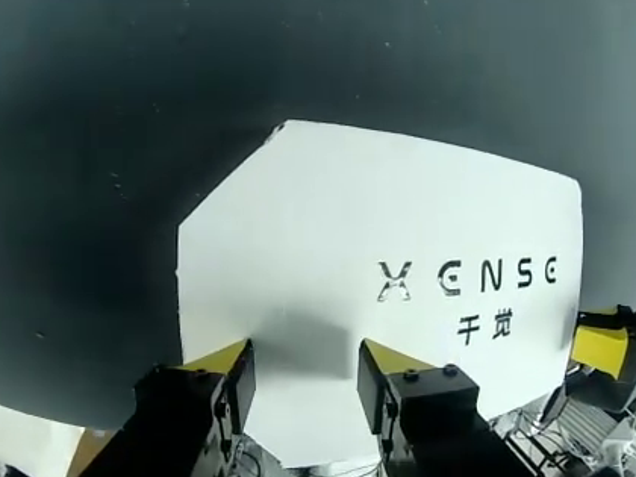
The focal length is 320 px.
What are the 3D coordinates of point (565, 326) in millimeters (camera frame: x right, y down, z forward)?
(172, 61, 166)

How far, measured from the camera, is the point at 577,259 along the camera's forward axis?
16.7cm

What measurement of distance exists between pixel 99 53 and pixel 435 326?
0.721ft

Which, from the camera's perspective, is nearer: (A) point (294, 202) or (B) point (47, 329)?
(A) point (294, 202)

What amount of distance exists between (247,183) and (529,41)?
9.61 inches

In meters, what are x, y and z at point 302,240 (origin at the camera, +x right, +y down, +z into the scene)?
(-0.006, 0.001, 0.120)

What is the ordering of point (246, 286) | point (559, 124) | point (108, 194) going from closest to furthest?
1. point (246, 286)
2. point (108, 194)
3. point (559, 124)

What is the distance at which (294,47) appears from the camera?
0.14m

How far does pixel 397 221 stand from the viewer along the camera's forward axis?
0.429ft

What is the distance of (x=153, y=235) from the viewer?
14.8cm

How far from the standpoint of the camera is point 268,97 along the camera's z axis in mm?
147

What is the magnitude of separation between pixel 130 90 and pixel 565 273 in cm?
27.7

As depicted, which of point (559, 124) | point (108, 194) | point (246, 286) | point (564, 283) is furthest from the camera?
point (559, 124)

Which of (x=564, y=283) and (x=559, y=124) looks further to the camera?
(x=559, y=124)

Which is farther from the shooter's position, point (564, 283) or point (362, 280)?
point (564, 283)

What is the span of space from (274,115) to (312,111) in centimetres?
2.0

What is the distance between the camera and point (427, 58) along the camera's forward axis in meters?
0.16

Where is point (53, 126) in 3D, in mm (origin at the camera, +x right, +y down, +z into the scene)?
(-142, -60, 120)

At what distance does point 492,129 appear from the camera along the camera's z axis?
0.18m

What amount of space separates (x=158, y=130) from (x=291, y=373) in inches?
5.04

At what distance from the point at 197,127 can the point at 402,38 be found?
125 mm

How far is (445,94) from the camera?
0.17 metres

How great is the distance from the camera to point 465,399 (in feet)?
0.23
